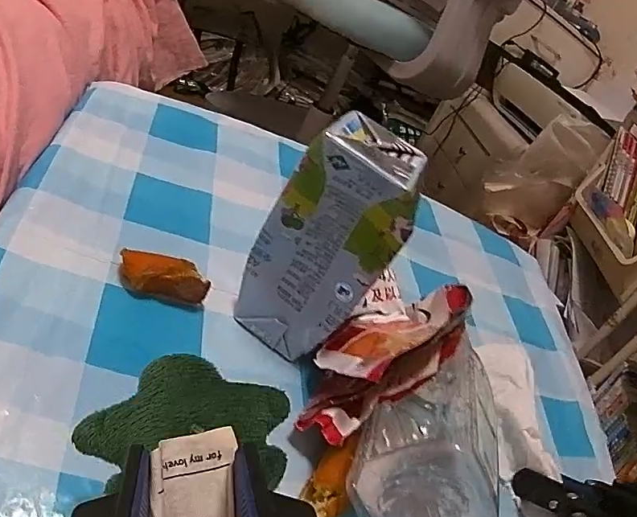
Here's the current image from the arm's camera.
Query: Which sits in front relative to the camera, pixel x=533, y=239 or pixel x=25, y=322?
Result: Pixel x=25, y=322.
Query: Which sits in front relative to the camera, pixel x=215, y=479 or pixel x=565, y=410?
Result: Pixel x=215, y=479.
Query: Which sits in front relative to the camera, pixel x=94, y=17 or pixel x=244, y=475?
Result: Pixel x=244, y=475.
Query: How much distance separates the camera from pixel x=203, y=116? No need to be exact.
Result: 414 mm.
Query: How far does pixel x=94, y=17 sit from pixel x=244, y=475? No need to be exact.
Result: 490 mm.
